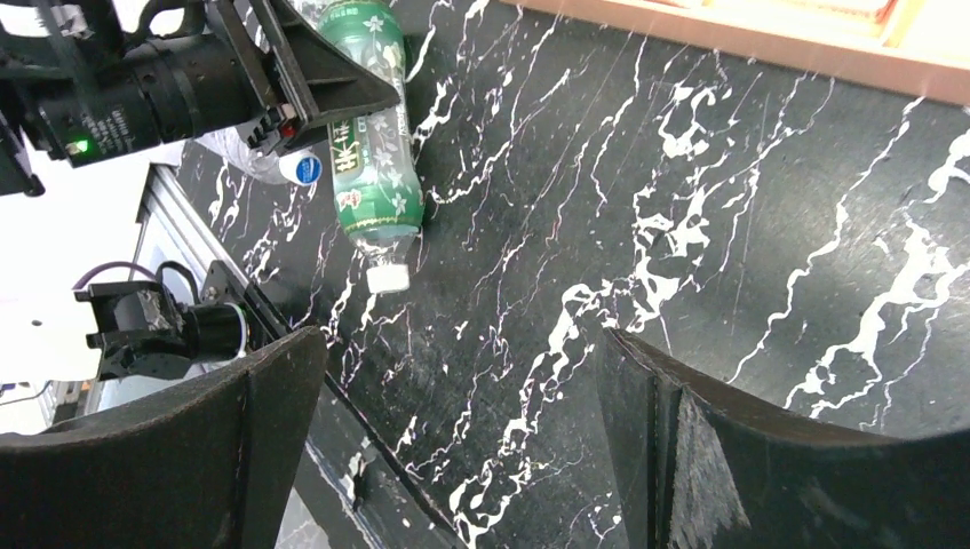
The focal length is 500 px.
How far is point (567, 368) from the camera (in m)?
0.324
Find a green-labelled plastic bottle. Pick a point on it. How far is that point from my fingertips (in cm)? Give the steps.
Where the fingertips would meet: pixel (457, 336), depth ≈ 14.9 cm
Green-labelled plastic bottle: pixel (379, 197), depth ≈ 34.9 cm
Ahead = object depth - fingertip depth = 34.9 - 14.9 = 20.0 cm
Right of the fingertips ≈ -6.6 cm
Down from the fingertips ≈ -7.5 cm
Total distance = √(ahead² + right² + down²) = √(20.0² + (-6.6)² + (-7.5)²) = 22.4 cm
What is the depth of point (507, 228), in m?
0.353
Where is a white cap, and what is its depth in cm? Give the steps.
Pixel: (389, 277)
Edges: (368, 280), (409, 276)
Apparent size = √((409 - 368)² + (280 - 276)²) = 41 px
True size ≈ 3.2 cm
Depth = focal length · true size / apparent size = 500 · 3.2 / 41 = 39.0 cm
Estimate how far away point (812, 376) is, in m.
0.246
